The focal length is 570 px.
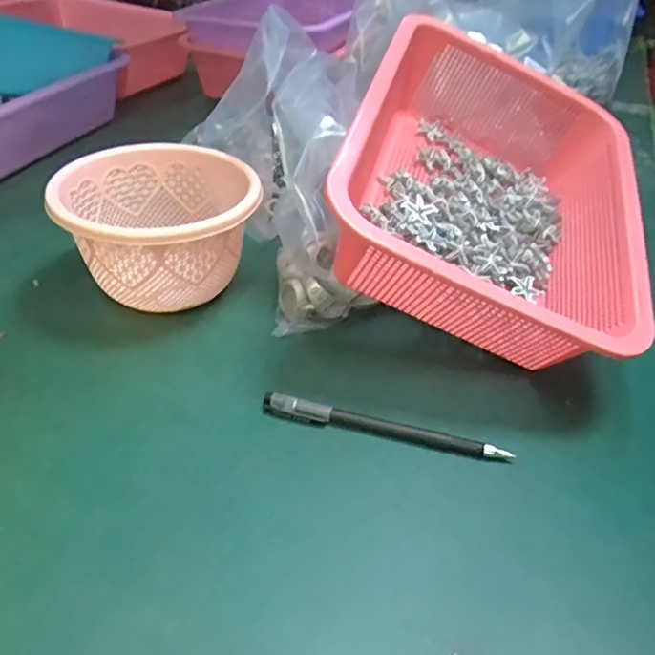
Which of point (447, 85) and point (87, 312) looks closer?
point (87, 312)

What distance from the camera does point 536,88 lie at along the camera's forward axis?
19.64 inches

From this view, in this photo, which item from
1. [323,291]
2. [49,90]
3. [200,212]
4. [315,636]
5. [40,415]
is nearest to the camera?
[315,636]

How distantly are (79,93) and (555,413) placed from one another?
58.5 centimetres

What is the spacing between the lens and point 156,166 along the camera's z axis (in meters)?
0.47

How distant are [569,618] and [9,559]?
0.28 metres

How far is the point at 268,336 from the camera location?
0.42 meters

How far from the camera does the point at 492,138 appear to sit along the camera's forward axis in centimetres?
53.4

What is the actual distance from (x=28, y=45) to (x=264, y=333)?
0.51m

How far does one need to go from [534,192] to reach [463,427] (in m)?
0.26

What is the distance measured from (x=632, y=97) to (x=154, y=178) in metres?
0.79

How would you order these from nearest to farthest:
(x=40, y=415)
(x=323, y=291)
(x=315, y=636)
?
(x=315, y=636) < (x=40, y=415) < (x=323, y=291)

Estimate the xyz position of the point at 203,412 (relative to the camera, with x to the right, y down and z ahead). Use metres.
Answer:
(-0.078, 0.053, 0.361)

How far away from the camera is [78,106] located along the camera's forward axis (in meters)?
0.64

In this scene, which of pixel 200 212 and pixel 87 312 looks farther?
pixel 200 212

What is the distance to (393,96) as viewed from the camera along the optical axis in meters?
0.50

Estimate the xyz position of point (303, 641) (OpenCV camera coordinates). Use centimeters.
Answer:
(-1.1, 14.3, 26.1)

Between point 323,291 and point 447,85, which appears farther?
point 447,85

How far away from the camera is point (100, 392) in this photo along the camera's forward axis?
37.4 cm

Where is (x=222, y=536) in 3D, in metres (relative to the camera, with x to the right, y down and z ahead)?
(-0.054, 0.109, 0.298)

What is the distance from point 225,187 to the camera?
463mm

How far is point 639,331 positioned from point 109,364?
1.122ft

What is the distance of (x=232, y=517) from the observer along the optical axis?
306mm
